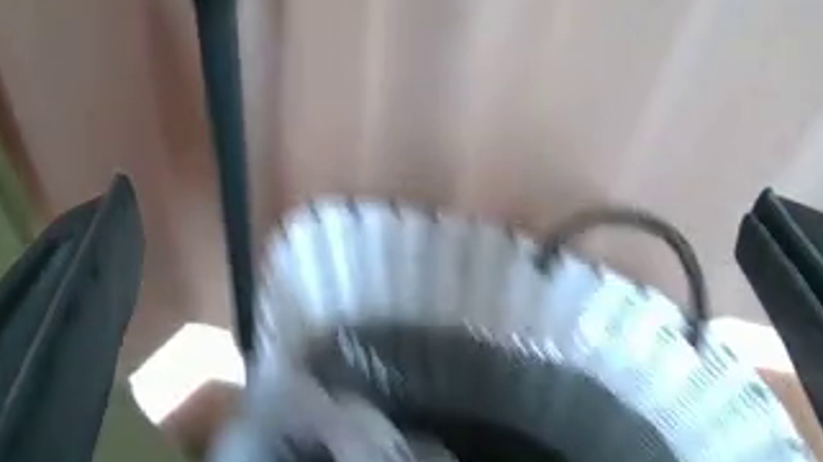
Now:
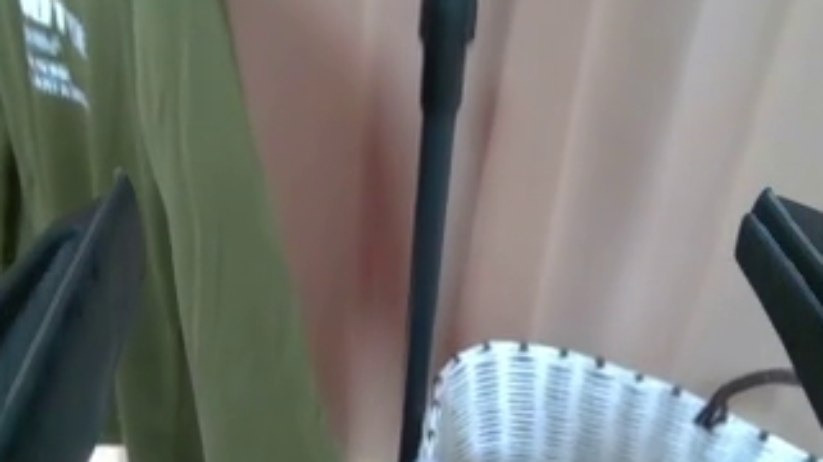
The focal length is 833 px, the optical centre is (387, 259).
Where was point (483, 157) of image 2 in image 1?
[281, 9]
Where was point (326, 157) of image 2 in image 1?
[97, 27]
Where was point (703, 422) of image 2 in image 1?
[541, 265]
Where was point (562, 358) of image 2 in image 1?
[395, 219]
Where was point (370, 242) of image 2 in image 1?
[168, 112]
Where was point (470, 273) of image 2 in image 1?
[285, 134]
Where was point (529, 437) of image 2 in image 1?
[370, 296]
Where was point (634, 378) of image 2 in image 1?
[469, 229]
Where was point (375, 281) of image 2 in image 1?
[182, 150]
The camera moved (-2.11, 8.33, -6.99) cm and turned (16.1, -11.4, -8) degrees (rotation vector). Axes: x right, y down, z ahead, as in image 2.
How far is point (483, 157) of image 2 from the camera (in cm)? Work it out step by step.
Same point in image 1: (281, 9)
Lens distortion: small
Without the rotation = (281, 9) rotated by (-16.1, 11.4, 8) degrees = (467, 250)
Shift in y = 250 − 157 = 93 px
Pixels from centre = 250 − 259 = -9 px
Depth = (focal length × move down − pixels from centre × move ahead) / shift = (833 × 8.33 − (-9) × (-6.99)) / 93 = (6938.89 − 62.91) / 93 = 6875.98 / 93 = 73.9 cm
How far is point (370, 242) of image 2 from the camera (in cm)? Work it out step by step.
Same point in image 1: (168, 112)
Lens distortion: small
Without the rotation = (168, 112) rotated by (-16.1, 11.4, 8) degrees = (346, 332)
Shift in y = 332 − 242 = 90 px
Pixels from centre = 332 − 259 = 73 px
Depth = (focal length × move down − pixels from centre × move ahead) / shift = (833 × 8.33 − 73 × (-6.99)) / 90 = (6938.89 − (-510.27)) / 90 = 7449.16 / 90 = 82.8 cm
